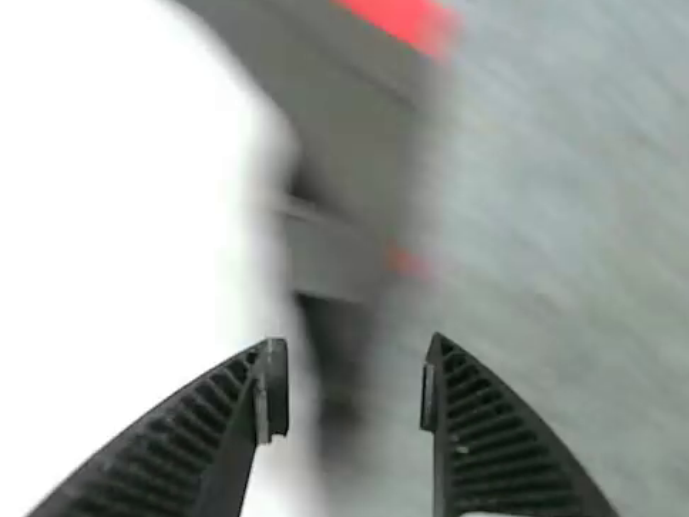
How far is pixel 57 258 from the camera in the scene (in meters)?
0.193

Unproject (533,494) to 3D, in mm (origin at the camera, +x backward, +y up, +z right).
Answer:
(-86, -30, 24)

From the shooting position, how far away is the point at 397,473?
0.210m

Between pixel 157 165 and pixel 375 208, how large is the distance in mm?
68

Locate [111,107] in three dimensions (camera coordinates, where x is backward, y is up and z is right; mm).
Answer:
(-192, 46, -71)

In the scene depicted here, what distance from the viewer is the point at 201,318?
7.88 inches

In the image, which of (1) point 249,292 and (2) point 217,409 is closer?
(2) point 217,409

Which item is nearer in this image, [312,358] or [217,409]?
[217,409]

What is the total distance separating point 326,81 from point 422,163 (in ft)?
0.127

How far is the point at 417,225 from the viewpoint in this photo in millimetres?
209

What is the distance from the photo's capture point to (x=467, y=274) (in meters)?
0.212

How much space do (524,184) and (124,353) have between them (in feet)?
0.451

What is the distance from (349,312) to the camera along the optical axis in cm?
20.7

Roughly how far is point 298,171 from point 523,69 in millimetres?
82

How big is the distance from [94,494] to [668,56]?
218 millimetres

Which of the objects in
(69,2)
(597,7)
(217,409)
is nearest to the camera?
(217,409)

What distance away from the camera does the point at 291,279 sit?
204mm

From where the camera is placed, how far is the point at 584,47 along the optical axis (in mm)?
215

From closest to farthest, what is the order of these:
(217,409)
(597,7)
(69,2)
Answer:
1. (217,409)
2. (69,2)
3. (597,7)

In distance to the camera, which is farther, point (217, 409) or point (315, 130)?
point (315, 130)

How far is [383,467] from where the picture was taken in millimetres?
210

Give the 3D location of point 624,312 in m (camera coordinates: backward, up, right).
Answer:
(-0.220, -0.017, 0.092)

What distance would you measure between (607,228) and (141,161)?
151mm
